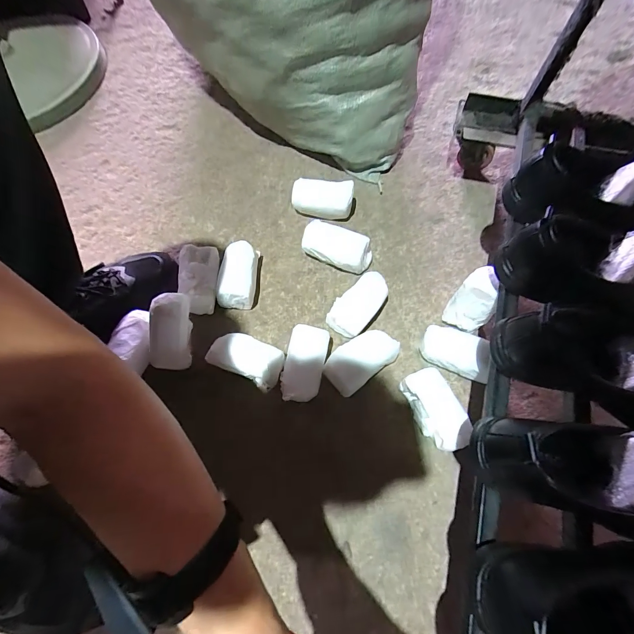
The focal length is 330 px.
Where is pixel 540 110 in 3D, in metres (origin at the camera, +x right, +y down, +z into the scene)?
(0.382, -0.353, 0.562)

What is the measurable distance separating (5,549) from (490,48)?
4.552 feet

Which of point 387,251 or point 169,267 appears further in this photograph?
point 387,251

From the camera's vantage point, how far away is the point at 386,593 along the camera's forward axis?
16.83 inches

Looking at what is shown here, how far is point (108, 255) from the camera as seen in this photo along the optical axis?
63.4cm

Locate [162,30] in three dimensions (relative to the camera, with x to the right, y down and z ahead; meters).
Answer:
(-0.399, -0.741, 0.850)

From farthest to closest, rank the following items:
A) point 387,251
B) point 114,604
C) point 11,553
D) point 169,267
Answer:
point 387,251, point 169,267, point 11,553, point 114,604

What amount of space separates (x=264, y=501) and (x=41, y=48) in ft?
3.609

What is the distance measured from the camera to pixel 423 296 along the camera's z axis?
59.2 centimetres

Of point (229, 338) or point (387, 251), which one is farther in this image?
point (387, 251)

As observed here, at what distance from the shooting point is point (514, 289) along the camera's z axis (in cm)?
43.9

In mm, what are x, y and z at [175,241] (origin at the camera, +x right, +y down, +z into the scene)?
(-275, -146, 638)

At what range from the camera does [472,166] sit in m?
0.678

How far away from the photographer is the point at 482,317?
0.511 m

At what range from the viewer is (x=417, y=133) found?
0.761 metres

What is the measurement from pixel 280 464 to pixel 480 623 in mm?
270

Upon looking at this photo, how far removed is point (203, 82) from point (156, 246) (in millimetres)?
472

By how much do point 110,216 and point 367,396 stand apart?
23.75 inches

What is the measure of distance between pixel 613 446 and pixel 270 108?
2.314 ft

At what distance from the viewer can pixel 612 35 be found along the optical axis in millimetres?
885

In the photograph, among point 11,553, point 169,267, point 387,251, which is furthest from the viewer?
point 387,251

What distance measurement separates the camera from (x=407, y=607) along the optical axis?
1.378ft

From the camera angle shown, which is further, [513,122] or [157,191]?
[157,191]
